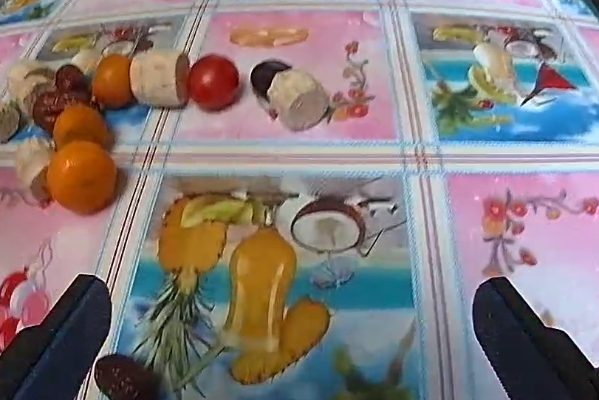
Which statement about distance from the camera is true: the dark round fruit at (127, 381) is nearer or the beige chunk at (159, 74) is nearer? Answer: the dark round fruit is nearer
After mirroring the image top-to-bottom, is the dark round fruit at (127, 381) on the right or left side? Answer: left
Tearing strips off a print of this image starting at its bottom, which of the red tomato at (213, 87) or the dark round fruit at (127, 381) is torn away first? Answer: the dark round fruit
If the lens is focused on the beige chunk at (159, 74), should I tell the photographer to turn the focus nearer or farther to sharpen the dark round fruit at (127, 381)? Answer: nearer
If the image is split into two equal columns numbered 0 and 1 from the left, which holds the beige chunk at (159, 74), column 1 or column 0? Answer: column 0
